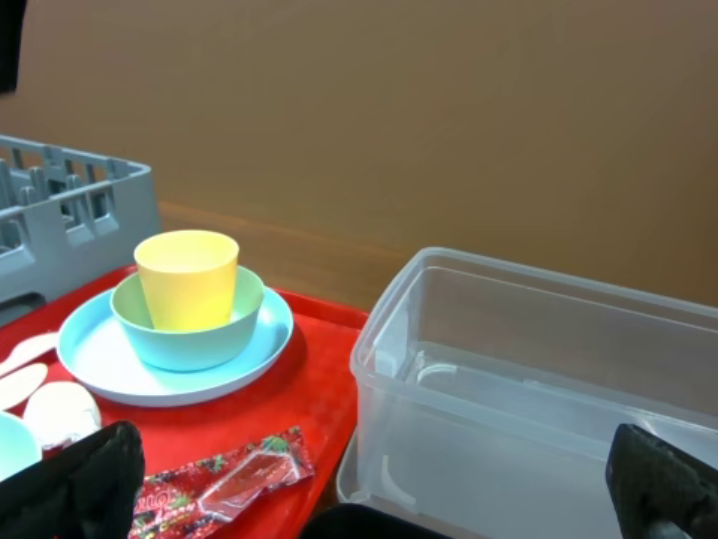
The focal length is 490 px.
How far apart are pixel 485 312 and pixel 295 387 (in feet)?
0.55

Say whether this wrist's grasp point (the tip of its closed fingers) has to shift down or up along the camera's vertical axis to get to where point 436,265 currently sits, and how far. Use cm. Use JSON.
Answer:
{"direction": "up", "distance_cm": 3.8}

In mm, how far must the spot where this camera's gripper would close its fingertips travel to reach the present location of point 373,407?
171

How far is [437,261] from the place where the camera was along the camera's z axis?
1.294 feet

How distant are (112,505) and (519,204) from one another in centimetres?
55.4

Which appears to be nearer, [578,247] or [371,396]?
[371,396]

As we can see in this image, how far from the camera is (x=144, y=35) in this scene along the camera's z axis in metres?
0.66

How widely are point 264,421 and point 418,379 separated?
0.13m

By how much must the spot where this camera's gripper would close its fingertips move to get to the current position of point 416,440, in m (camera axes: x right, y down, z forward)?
(0.029, 0.061, 0.174)

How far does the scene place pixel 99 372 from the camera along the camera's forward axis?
0.37 m

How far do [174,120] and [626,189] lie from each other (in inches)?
23.53

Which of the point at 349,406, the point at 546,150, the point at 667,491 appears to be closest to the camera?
the point at 667,491

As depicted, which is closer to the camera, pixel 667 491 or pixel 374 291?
pixel 667 491

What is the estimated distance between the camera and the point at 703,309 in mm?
347

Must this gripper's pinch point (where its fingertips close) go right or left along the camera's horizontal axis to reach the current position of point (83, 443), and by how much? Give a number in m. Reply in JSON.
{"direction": "left", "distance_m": 0.048}

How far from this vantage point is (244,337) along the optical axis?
382 mm

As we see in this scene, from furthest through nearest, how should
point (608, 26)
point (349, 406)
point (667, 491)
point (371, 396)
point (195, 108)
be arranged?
point (195, 108) > point (608, 26) > point (349, 406) > point (371, 396) > point (667, 491)

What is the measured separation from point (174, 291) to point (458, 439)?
22.6 centimetres

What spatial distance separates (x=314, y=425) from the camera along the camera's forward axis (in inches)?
13.73

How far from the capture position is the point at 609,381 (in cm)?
39.4

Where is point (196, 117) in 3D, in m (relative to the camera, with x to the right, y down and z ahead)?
(-0.226, -0.212, 0.682)

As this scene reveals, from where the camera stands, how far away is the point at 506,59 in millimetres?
520

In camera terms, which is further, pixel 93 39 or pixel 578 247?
pixel 93 39

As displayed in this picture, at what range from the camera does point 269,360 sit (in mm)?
372

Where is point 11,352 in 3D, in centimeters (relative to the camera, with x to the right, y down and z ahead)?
(-26.8, 6.4, 38.0)

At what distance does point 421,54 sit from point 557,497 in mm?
473

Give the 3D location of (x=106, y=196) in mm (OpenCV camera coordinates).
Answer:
(-245, -71, 479)
